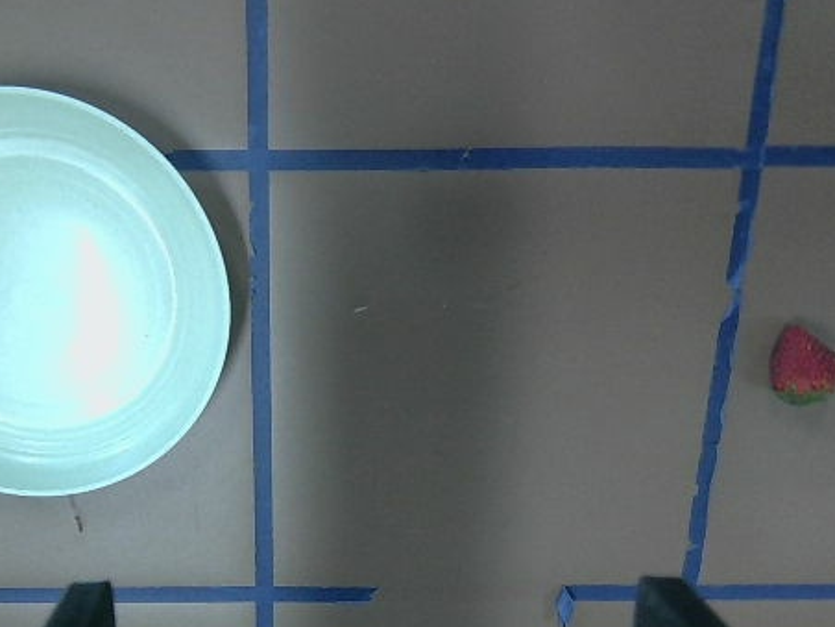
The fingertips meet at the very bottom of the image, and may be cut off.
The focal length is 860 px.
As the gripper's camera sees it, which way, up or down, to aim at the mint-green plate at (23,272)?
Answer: Up
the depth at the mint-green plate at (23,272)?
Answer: 42.8 cm
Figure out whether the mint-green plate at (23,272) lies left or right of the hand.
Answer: Left
